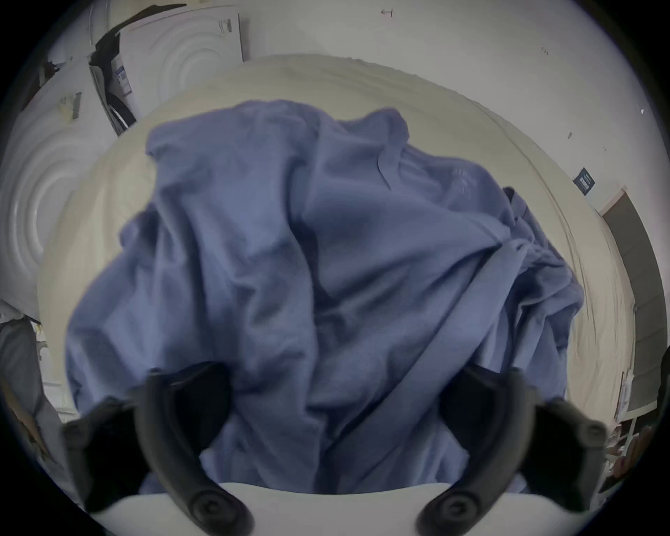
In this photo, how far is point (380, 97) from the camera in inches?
11.19

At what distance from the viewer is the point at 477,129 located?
0.943ft

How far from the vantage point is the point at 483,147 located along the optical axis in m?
0.239

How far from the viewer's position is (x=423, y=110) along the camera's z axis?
10.96 inches
